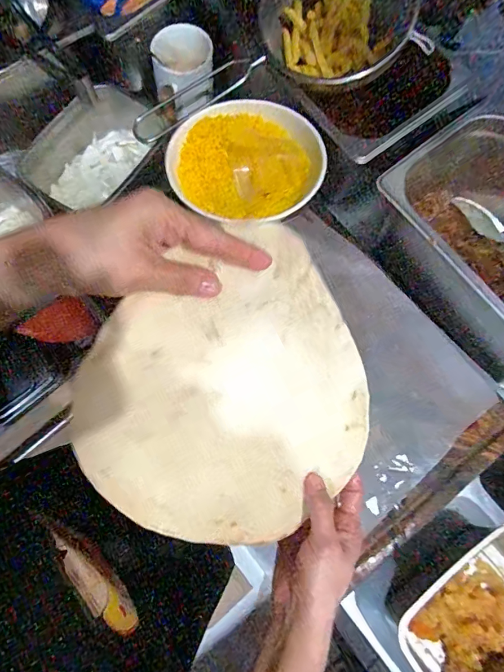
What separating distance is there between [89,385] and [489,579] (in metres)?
0.510

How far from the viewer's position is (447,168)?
0.572m

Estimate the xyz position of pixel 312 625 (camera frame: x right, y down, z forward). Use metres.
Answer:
(0.046, 0.227, 0.324)

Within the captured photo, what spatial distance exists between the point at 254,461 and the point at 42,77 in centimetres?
51.2

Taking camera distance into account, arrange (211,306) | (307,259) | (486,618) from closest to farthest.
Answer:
1. (211,306)
2. (307,259)
3. (486,618)

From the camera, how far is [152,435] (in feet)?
1.007

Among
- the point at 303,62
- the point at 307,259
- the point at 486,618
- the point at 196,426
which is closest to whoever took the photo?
the point at 196,426

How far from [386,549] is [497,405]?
216 millimetres

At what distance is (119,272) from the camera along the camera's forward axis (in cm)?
23.7

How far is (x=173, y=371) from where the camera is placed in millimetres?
285

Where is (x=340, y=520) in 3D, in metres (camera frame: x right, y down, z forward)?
(0.077, 0.164, 0.372)

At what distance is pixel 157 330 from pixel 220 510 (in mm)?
184

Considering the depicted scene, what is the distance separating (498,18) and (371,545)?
586 mm

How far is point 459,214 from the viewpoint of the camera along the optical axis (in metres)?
0.592

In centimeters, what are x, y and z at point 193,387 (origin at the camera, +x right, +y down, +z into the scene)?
(-4.4, 3.8, 30.3)

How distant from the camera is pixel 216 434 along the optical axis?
33.5cm

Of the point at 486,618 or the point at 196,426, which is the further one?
the point at 486,618

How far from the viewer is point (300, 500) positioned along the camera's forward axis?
1.211ft

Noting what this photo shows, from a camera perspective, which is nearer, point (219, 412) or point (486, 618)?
point (219, 412)

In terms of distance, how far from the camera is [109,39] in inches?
20.56

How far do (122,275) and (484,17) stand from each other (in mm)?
514

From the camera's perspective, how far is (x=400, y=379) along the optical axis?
1.735 ft

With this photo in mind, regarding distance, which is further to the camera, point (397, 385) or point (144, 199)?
point (397, 385)
